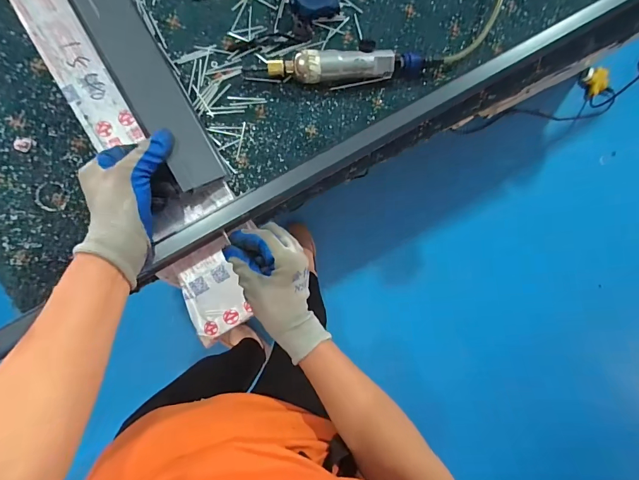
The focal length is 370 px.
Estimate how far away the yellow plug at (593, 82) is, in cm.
140.8
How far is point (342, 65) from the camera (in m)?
0.50
